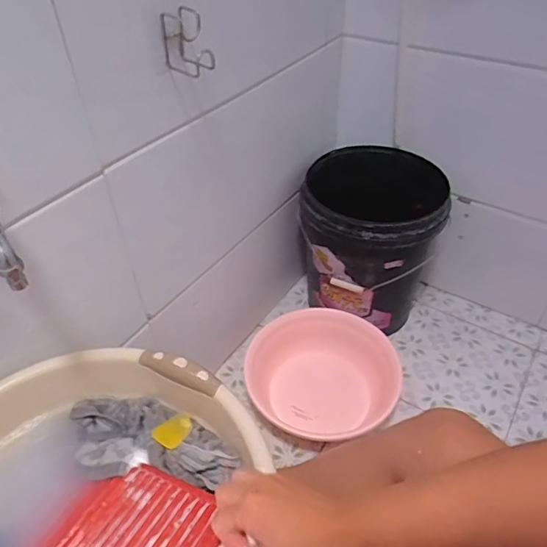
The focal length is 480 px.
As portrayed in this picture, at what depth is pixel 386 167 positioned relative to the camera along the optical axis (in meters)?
1.096

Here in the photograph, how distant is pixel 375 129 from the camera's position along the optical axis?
1.286 meters

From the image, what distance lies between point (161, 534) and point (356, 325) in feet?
2.353

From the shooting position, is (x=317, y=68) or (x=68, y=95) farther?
(x=317, y=68)

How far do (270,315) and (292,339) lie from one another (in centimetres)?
14.6

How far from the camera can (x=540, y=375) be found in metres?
1.100

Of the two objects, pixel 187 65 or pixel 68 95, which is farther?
pixel 187 65

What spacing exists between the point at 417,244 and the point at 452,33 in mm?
421

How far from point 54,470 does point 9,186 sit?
349mm

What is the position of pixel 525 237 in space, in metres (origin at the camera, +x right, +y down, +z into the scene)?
(0.574, -0.081, 1.084)

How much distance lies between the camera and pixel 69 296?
0.660 metres

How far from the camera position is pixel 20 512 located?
557 mm

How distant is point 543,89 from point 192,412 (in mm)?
868

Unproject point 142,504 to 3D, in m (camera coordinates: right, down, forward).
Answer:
(-0.141, 0.249, 0.511)

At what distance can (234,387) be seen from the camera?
109.1cm

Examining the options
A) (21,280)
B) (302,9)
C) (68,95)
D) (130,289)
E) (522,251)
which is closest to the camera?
(21,280)

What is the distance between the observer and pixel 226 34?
5.061 feet

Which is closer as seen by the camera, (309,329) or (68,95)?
(68,95)

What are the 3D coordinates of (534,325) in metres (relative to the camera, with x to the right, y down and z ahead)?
(0.657, 0.131, 1.199)

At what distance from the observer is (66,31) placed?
1.752 feet

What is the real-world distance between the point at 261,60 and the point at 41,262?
1.139 m

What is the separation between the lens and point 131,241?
29.43 inches

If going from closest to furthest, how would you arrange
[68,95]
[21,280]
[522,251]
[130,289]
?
[21,280]
[68,95]
[130,289]
[522,251]
